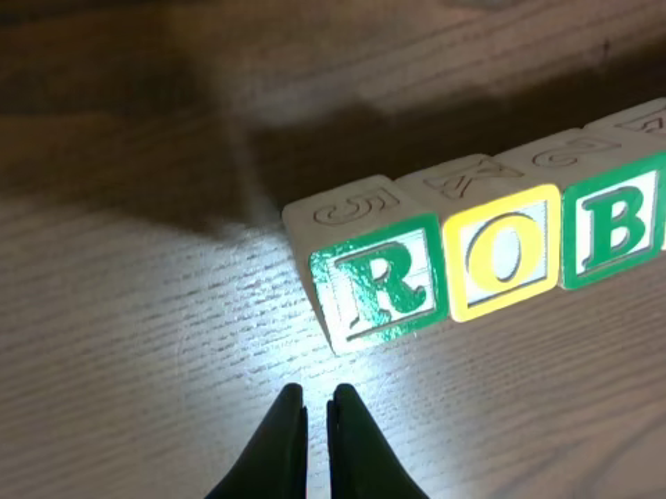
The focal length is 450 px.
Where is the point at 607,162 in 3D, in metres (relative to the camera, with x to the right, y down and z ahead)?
(0.067, -0.021, 0.112)

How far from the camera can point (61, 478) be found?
13.7 centimetres

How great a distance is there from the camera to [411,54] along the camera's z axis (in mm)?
115

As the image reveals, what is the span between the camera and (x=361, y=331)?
108 mm

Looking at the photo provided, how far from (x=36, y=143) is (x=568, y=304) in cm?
17.4

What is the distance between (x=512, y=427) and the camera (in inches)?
7.41

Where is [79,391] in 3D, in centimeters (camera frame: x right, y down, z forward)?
(-7.3, 4.1, 12.6)

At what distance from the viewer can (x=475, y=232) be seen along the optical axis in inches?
4.14

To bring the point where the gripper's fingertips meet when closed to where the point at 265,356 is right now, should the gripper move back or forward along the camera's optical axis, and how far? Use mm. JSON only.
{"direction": "forward", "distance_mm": 45}

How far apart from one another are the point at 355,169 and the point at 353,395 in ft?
0.204

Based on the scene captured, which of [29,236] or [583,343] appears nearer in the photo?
[29,236]

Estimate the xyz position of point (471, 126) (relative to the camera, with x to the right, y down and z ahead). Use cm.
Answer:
(3.9, -3.4, 12.8)

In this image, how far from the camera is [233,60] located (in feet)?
0.341

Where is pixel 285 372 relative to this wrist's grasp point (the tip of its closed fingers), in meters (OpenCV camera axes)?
(-0.011, 0.006, 0.049)

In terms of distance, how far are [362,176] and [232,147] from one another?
36 mm

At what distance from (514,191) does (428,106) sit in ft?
0.113

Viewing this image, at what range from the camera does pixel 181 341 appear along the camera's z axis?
0.129 metres

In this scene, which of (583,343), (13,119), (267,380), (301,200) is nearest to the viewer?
(13,119)

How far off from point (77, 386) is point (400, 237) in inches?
3.98

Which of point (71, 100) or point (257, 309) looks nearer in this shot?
point (71, 100)

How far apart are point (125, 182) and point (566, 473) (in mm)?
227

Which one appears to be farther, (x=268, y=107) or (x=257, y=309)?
(x=257, y=309)

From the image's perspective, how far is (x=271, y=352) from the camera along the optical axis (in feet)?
0.458

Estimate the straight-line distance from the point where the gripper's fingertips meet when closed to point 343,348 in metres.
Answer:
0.018

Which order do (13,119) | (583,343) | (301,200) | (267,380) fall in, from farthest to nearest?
(583,343)
(267,380)
(301,200)
(13,119)

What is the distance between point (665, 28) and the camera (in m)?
0.133

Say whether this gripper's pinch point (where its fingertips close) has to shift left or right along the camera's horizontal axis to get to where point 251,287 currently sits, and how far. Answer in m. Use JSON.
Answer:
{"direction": "left", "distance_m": 0.019}
